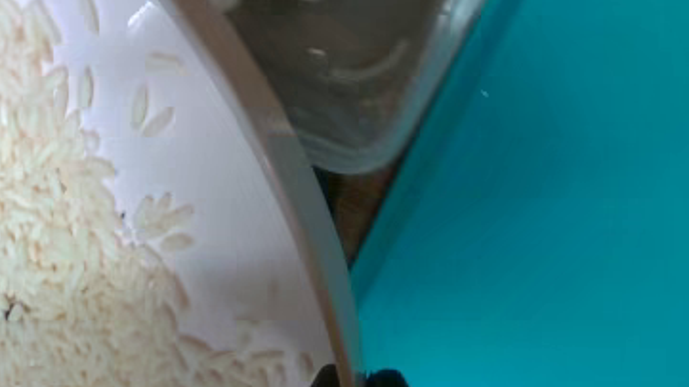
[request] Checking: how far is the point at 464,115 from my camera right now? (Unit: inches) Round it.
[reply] Maybe 11 inches.
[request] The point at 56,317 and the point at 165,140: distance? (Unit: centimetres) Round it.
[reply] Roughly 4 centimetres.
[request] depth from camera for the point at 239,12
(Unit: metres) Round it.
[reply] 0.30 metres or so.
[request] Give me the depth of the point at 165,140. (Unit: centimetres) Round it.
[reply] The camera is 11 centimetres from the point at 165,140.
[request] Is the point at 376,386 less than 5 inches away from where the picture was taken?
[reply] yes
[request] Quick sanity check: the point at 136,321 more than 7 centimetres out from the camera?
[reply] yes
